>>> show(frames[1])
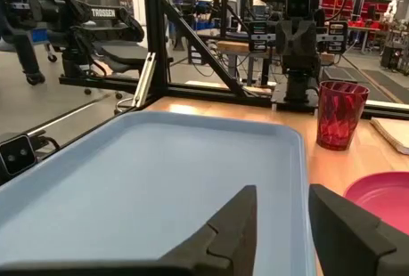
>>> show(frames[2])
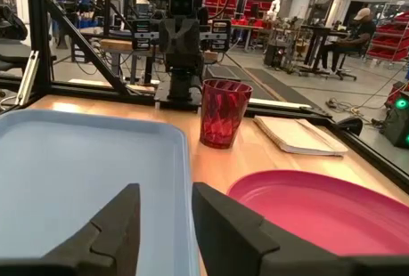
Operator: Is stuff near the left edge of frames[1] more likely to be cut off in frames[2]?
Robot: Yes.
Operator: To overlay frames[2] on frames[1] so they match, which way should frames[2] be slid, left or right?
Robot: Right.
